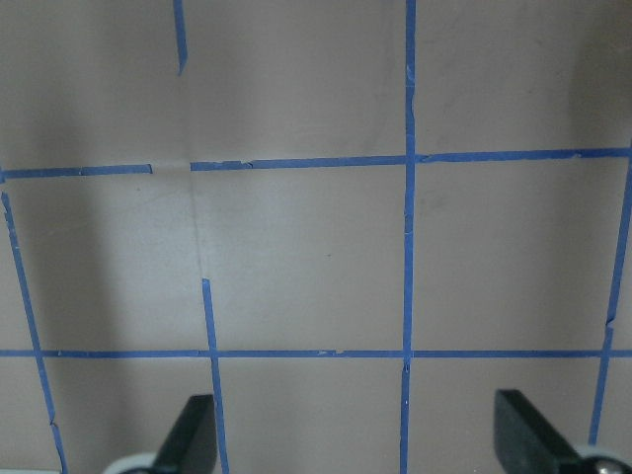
Operator: Range to the spot at (206, 234)?
Robot: approximately 0.546 metres
Operator: Range to the spot at (504, 111)?
Robot: approximately 0.483 metres
Operator: Range to the spot at (16, 174)?
Robot: approximately 0.545 metres
Operator: Range to the spot at (391, 132)?
Robot: approximately 0.498 metres
Operator: Range to the spot at (378, 68)?
Robot: approximately 0.481 metres
Operator: Range to the spot at (586, 191)?
Robot: approximately 0.499 metres
Operator: Camera distance of the spot at (346, 442)?
Robot: approximately 0.609 metres
Operator: Let me check the distance from the spot at (378, 68) to the spot at (586, 191).
Robot: approximately 0.261 metres
